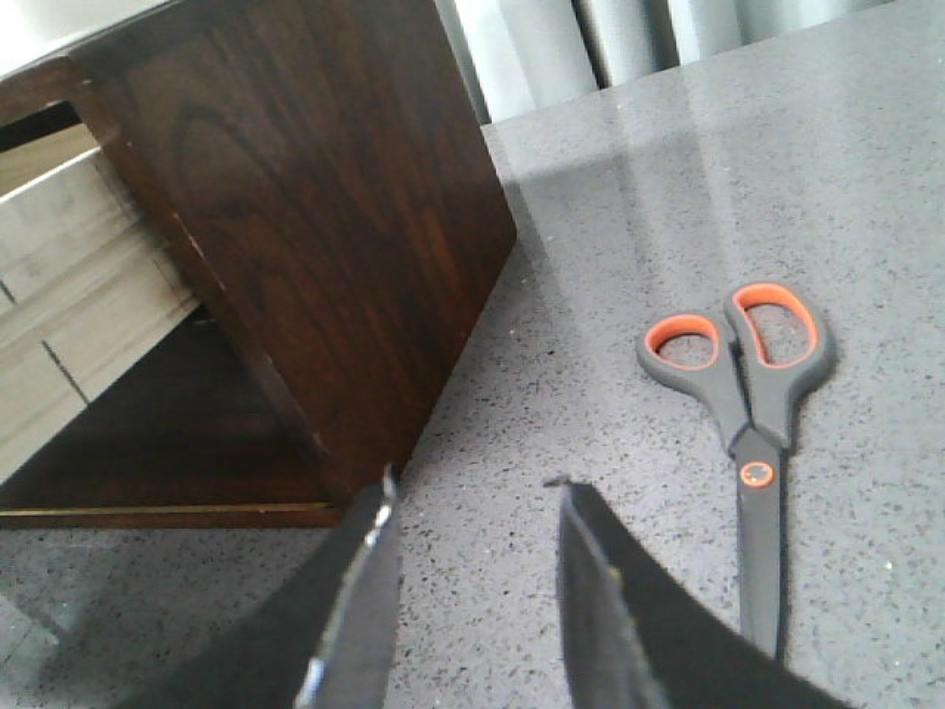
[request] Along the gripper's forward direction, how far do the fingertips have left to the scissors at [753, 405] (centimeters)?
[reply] 15.1 centimeters
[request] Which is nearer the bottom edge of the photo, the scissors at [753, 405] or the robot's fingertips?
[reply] the robot's fingertips
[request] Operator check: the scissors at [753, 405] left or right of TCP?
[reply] right
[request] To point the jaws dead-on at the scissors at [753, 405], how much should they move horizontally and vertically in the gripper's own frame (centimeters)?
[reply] right by 10.7 centimeters; down by 5.0 centimeters
